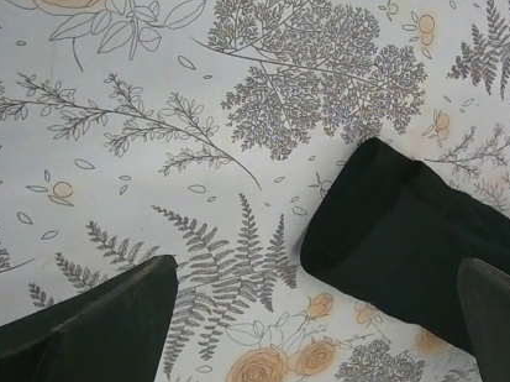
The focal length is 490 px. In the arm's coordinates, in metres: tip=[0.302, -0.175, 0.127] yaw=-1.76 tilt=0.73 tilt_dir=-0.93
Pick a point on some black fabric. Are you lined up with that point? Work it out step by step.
Black fabric: pixel (393, 233)
Where the gripper would land if lowered vertically: (204, 178)
Gap right in the picture ≈ 0.102 m
Gap up in the picture ≈ -0.044 m
Picture right, in the arm's axes = (cos(yaw), sin(yaw)) = (cos(-1.76), sin(-1.76)) = (-0.188, -0.982)
Picture up, in the arm's axes = (-sin(yaw), cos(yaw)) = (0.982, -0.188)
Move = gap right × picture right + gap up × picture up = 0.102 × (-0.188, -0.982) + (-0.044) × (0.982, -0.188) = (-0.062, -0.092) m
New position = tip + move = (0.302, -0.175) + (-0.062, -0.092) = (0.240, -0.267) m
Distance to move = √((-0.062)² + (-0.092)²) = 0.111 m
Lined up (within 0.02 m)? 0.111 ≥ 0.02, so no
